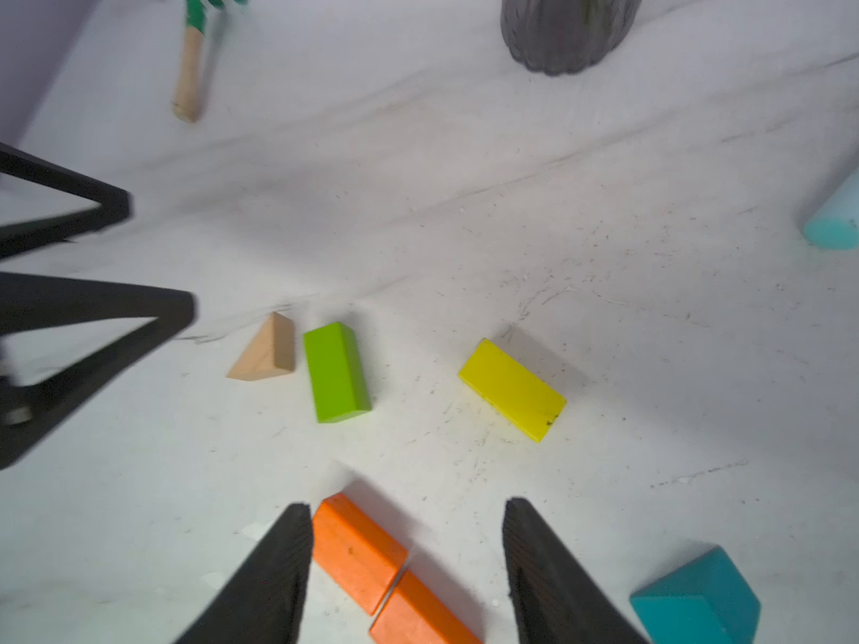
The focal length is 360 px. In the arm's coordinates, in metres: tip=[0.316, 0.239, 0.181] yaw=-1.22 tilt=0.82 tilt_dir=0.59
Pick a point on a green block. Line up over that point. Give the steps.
Green block: at (329, 343)
Spot straight below the gripper: (463, 475)
Gap right in the image ≈ -0.086 m
Gap up in the image ≈ 0.080 m
Image right, in the arm's axes = (cos(yaw), sin(yaw)) = (cos(-1.22), sin(-1.22)) = (0.344, -0.939)
Image up, in the arm's axes = (-sin(yaw), cos(yaw)) = (0.939, 0.344)
Move = gap right * image right + gap up * image up = -0.086 * (0.344, -0.939) + 0.080 * (0.939, 0.344) = (0.046, 0.108) m
Goal = tip + move = (0.316, 0.239) + (0.046, 0.108) = (0.362, 0.347) m
Length of the move = sqrt(0.046^2 + 0.108^2) = 0.117 m
Lined up already (within 0.02 m)? 0.117 >= 0.02, so no
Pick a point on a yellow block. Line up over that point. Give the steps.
Yellow block: at (501, 381)
Spot straight below the gripper: (463, 475)
Gap right in the image ≈ 0.029 m
Gap up in the image ≈ 0.053 m
Image right, in the arm's axes = (cos(yaw), sin(yaw)) = (cos(-1.22), sin(-1.22)) = (0.344, -0.939)
Image up, in the arm's axes = (-sin(yaw), cos(yaw)) = (0.939, 0.344)
Move = gap right * image right + gap up * image up = 0.029 * (0.344, -0.939) + 0.053 * (0.939, 0.344) = (0.060, -0.009) m
Goal = tip + move = (0.316, 0.239) + (0.060, -0.009) = (0.376, 0.230) m
Length of the move = sqrt(0.060^2 + (-0.009)^2) = 0.061 m
Lined up already (within 0.02 m)? 0.061 >= 0.02, so no
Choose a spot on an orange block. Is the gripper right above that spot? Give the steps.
Orange block: at (358, 553)
Spot straight below the gripper: (463, 475)
Gap right in the image ≈ -0.061 m
Gap up in the image ≈ -0.039 m
Image right, in the arm's axes = (cos(yaw), sin(yaw)) = (cos(-1.22), sin(-1.22)) = (0.344, -0.939)
Image up, in the arm's axes = (-sin(yaw), cos(yaw)) = (0.939, 0.344)
Move = gap right * image right + gap up * image up = -0.061 * (0.344, -0.939) + (-0.039) * (0.939, 0.344) = (-0.058, 0.044) m
Goal = tip + move = (0.316, 0.239) + (-0.058, 0.044) = (0.258, 0.283) m
Length of the move = sqrt((-0.058)^2 + 0.044^2) = 0.073 m
Lined up (within 0.02 m)? 0.073 >= 0.02, so no
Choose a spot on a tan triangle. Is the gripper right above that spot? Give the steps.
Tan triangle: at (268, 356)
Spot straight below the gripper: (463, 475)
Gap right in the image ≈ -0.134 m
Gap up in the image ≈ 0.074 m
Image right, in the arm's axes = (cos(yaw), sin(yaw)) = (cos(-1.22), sin(-1.22)) = (0.344, -0.939)
Image up, in the arm's axes = (-sin(yaw), cos(yaw)) = (0.939, 0.344)
Move = gap right * image right + gap up * image up = -0.134 * (0.344, -0.939) + 0.074 * (0.939, 0.344) = (0.023, 0.151) m
Goal = tip + move = (0.316, 0.239) + (0.023, 0.151) = (0.339, 0.390) m
Length of the move = sqrt(0.023^2 + 0.151^2) = 0.153 m
Lined up (within 0.02 m)? 0.153 >= 0.02, so no
